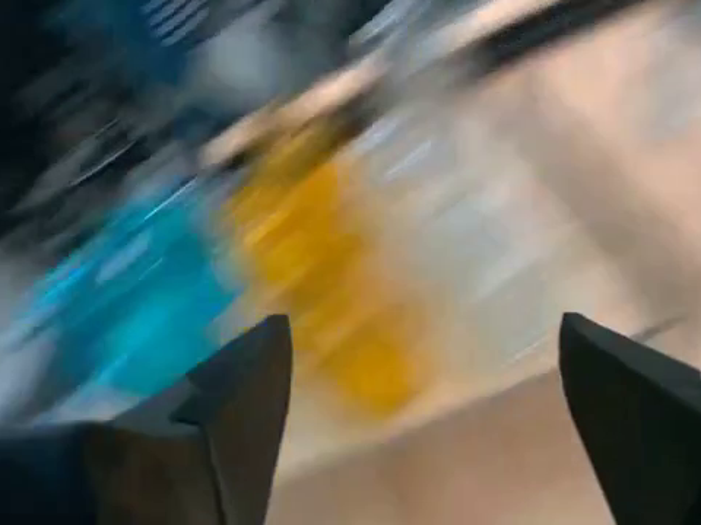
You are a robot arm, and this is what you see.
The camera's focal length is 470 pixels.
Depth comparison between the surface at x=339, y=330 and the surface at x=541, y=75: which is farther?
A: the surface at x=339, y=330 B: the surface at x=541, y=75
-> B: the surface at x=541, y=75
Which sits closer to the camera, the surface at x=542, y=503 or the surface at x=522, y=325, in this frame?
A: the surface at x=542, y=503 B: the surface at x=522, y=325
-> B: the surface at x=522, y=325
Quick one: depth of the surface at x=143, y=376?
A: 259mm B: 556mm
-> A: 259mm
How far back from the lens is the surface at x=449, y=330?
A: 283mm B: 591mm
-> A: 283mm
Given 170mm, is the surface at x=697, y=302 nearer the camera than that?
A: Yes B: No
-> B: No
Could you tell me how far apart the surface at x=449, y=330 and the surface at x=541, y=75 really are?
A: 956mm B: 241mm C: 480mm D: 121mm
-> C: 480mm
